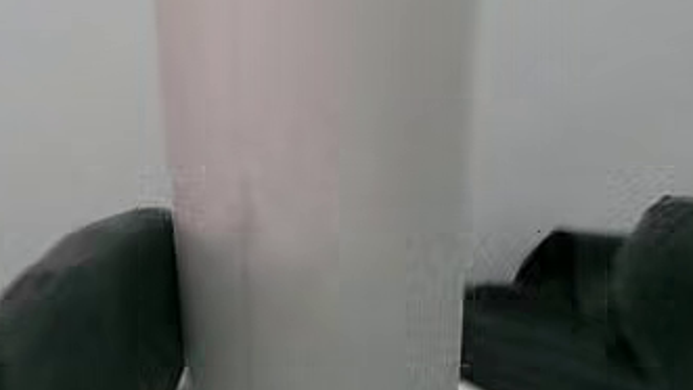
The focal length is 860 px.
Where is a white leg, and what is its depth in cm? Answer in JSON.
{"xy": [308, 200], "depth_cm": 8.1}
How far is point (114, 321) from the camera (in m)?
0.077
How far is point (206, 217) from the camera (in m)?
0.085
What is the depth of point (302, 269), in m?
0.083
